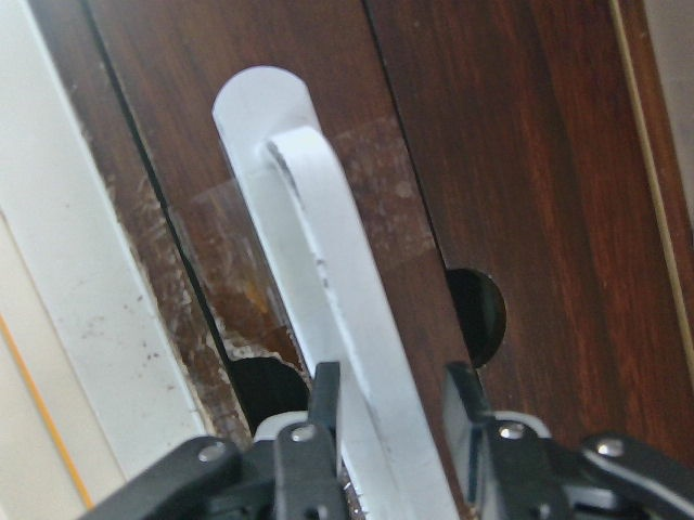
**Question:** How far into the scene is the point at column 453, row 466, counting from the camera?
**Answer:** 7.2 inches

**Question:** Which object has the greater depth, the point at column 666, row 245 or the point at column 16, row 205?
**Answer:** The point at column 666, row 245

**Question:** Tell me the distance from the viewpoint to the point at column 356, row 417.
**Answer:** 6.2 inches

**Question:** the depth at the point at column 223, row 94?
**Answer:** 5.9 inches

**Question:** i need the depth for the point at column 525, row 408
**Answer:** 7.7 inches

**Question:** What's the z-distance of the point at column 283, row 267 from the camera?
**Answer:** 6.1 inches

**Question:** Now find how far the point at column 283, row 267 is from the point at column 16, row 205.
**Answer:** 3.0 inches

